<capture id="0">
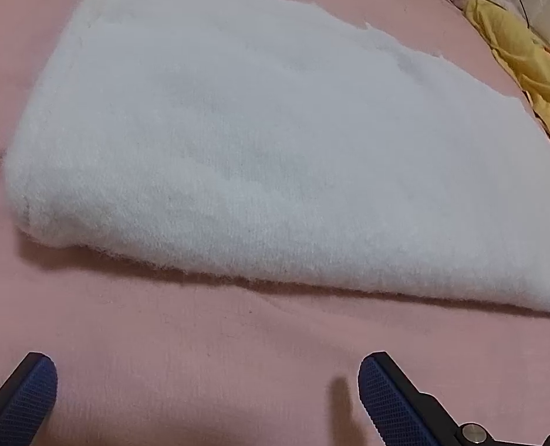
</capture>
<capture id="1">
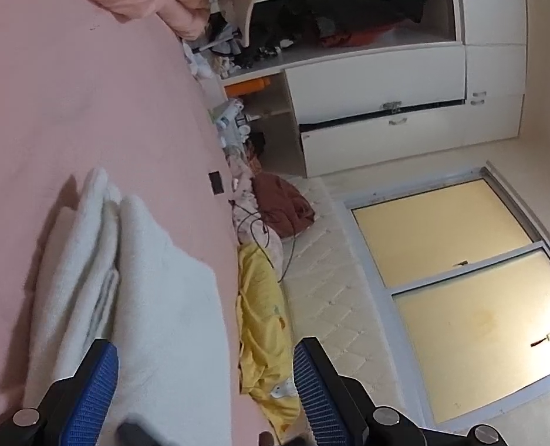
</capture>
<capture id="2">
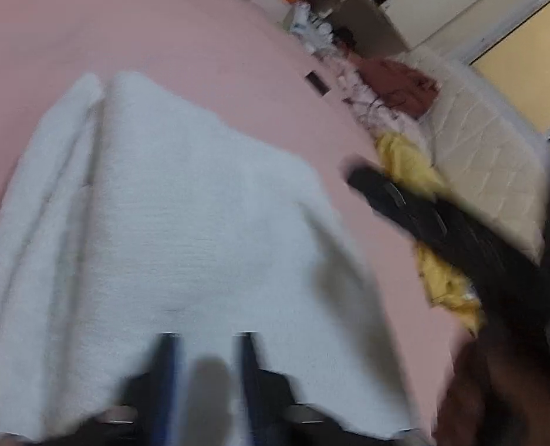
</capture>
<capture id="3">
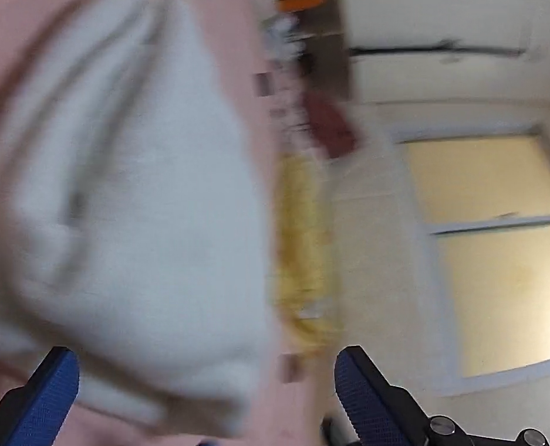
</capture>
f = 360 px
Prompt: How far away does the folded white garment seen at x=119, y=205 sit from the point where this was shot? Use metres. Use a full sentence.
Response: The folded white garment seen at x=119, y=205 lies at roughly 0.104 m from the camera.

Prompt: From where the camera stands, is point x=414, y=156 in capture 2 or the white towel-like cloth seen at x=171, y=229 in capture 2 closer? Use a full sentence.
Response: Of point x=414, y=156 in capture 2 and the white towel-like cloth seen at x=171, y=229 in capture 2, the camera is closer to the white towel-like cloth seen at x=171, y=229 in capture 2.

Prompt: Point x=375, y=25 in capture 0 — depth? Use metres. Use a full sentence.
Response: Point x=375, y=25 in capture 0 has a depth from the camera of 0.379 m.

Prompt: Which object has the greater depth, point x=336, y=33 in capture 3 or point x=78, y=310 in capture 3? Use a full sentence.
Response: Of point x=336, y=33 in capture 3 and point x=78, y=310 in capture 3, the one with the larger depth is point x=336, y=33 in capture 3.

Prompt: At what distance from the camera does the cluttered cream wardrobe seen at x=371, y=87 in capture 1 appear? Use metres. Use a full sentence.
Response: The cluttered cream wardrobe seen at x=371, y=87 in capture 1 lies at roughly 1.725 m from the camera.

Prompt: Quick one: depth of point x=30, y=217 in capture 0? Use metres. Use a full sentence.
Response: The camera is separated from point x=30, y=217 in capture 0 by 0.094 m.

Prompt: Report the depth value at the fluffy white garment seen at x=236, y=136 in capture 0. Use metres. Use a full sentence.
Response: Along the camera's viewing axis, the fluffy white garment seen at x=236, y=136 in capture 0 is 0.139 m out.

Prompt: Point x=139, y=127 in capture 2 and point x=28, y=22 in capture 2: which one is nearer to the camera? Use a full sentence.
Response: Point x=139, y=127 in capture 2 and point x=28, y=22 in capture 2 differ in depth, and the closer of them is point x=139, y=127 in capture 2.

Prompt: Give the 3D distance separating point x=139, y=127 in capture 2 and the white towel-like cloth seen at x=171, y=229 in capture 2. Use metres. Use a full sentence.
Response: In the real scene, point x=139, y=127 in capture 2 and the white towel-like cloth seen at x=171, y=229 in capture 2 are separated by 0.053 m, point to point.

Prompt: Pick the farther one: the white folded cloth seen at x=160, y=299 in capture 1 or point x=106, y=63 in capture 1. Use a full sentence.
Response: Ranking the white folded cloth seen at x=160, y=299 in capture 1 and point x=106, y=63 in capture 1 by depth, the farther comes out as point x=106, y=63 in capture 1.

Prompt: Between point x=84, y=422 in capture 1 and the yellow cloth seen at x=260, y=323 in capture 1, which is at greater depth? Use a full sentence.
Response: Between point x=84, y=422 in capture 1 and the yellow cloth seen at x=260, y=323 in capture 1, the object deeper in the scene is the yellow cloth seen at x=260, y=323 in capture 1.

